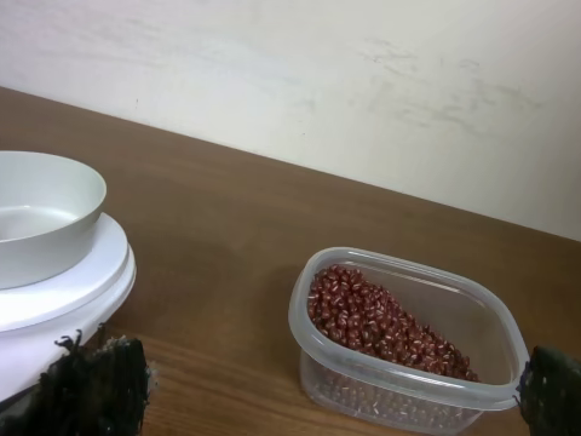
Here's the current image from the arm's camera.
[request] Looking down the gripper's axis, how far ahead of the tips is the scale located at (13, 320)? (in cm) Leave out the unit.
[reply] 11.4
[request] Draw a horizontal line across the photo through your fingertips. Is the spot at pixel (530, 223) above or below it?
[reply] above
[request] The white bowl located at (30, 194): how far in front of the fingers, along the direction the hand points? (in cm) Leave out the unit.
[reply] 21.3
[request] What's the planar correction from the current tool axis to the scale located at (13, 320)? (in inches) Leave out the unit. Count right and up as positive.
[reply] -7.8, -3.3
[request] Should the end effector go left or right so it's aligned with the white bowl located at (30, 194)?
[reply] left
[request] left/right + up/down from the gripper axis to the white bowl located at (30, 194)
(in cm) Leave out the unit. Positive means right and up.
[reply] -24.6, -4.0
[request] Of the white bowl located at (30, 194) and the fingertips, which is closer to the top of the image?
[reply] the white bowl located at (30, 194)
